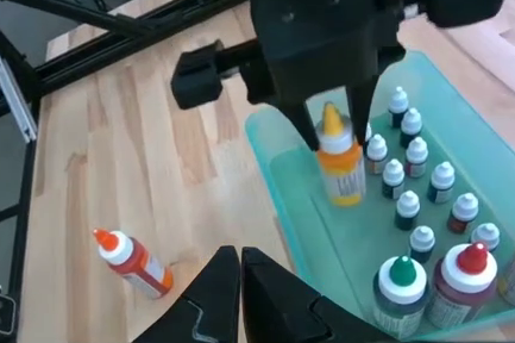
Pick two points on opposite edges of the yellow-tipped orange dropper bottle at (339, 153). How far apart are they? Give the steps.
Actual size ≈ 3.3 cm
Edge pixels: (317, 157), (361, 151)
Size in pixels = √((361 - 317)² + (157 - 151)²) = 44 px
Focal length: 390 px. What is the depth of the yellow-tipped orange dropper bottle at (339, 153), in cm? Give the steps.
Distance from the camera = focal length × actual size / size in pixels = 390 × 3.3 / 44 = 29.2 cm
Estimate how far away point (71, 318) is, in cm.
42.9
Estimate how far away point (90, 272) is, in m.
0.454
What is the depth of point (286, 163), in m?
0.442
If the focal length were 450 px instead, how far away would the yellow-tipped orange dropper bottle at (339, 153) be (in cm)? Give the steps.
Distance from the camera = focal length × actual size / size in pixels = 450 × 3.3 / 44 = 33.8 cm
